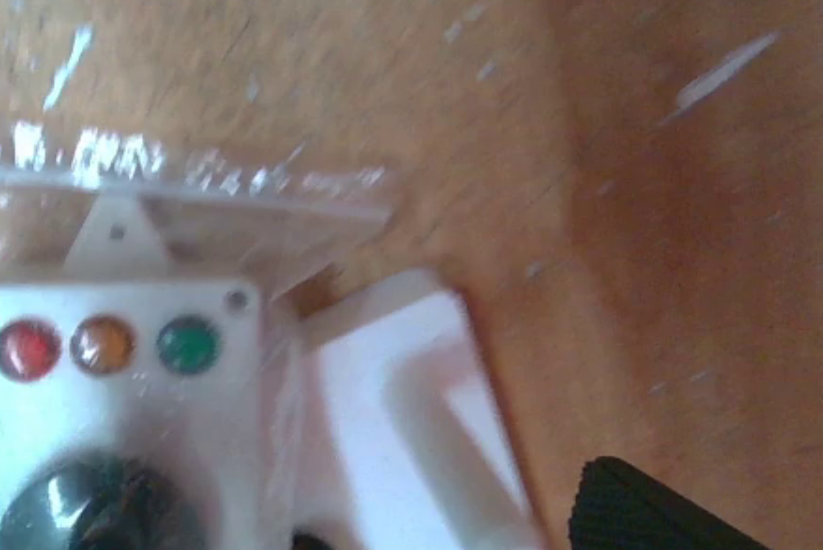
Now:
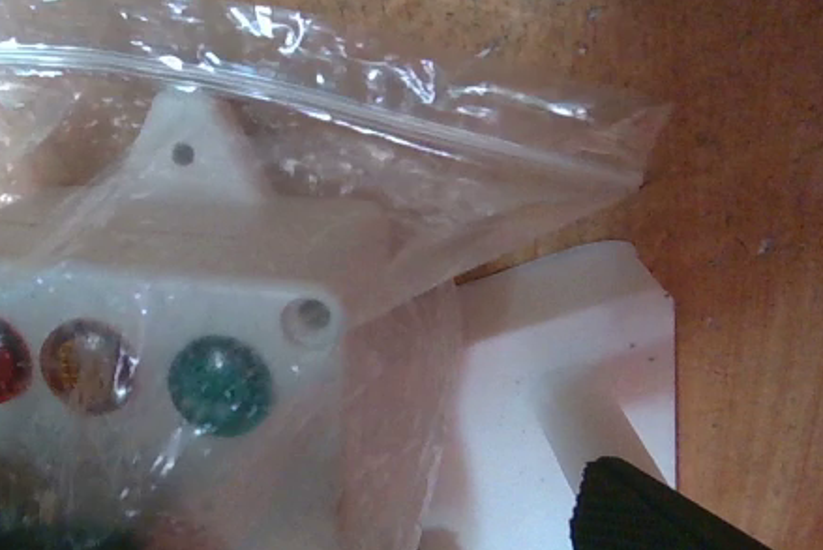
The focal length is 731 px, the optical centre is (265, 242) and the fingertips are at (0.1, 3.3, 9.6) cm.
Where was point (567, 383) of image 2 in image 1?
[397, 375]
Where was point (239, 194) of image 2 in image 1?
[156, 256]
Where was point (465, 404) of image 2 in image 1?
[322, 400]
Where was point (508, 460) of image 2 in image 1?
[369, 448]
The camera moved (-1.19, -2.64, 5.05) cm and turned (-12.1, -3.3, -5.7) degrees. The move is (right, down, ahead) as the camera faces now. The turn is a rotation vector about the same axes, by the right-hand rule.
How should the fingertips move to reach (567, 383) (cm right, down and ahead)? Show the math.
Same point in image 1: (397, 375)
Lens distortion: small
With the camera's turn undone = (397, 375) rotated by (12.1, 3.3, 5.7) degrees = (432, 234)
Disparity in y = 234 - 383 = -149 px
Pixels from centre = 234 - 242 = -8 px
Depth = (focal length * move down - pixels from centre * move ahead) / disparity = (731 * (-2.64) - (-8) * 5.05) / (-149) = (-1929.84 - (-40.4)) / (-149) = -1889.44 / (-149) = 12.7 cm
Right of the camera = (x - centre x) * depth / focal length = (567 - 265) * 12.7 / 731 = 5.2 cm
Down from the camera = (y - centre y) * depth / focal length = (383 - 242) * 12.7 / 731 = 2.4 cm
Offset = (right, down, depth) - fingertips = (5.2, 2.4, 12.7) - (0.1, 3.3, 9.6) = (5.1, -0.9, 3.1) cm
Would closing now pinch that exact spot? no
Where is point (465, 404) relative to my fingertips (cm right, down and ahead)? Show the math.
Same point in image 1: (322, 400)
Lens distortion: small
With the camera's turn undone = (322, 400) rotated by (12.1, 3.3, 5.7) degrees = (355, 251)
Disparity in y = 251 - 404 = -153 px
Pixels from centre = 251 - 242 = 9 px
Depth = (focal length * move down - pixels from centre * move ahead) / disparity = (731 * (-2.64) - 9 * 5.05) / (-153) = (-1929.84 - 45.45) / (-153) = -1975.29 / (-153) = 12.9 cm
Right of the camera = (x - centre x) * depth / focal length = (465 - 265) * 12.9 / 731 = 3.5 cm
Down from the camera = (y - centre y) * depth / focal length = (404 - 242) * 12.9 / 731 = 2.9 cm
Offset = (right, down, depth) - fingertips = (3.5, 2.9, 12.9) - (0.1, 3.3, 9.6) = (3.4, -0.4, 3.3) cm
Would closing now pinch that exact spot? no
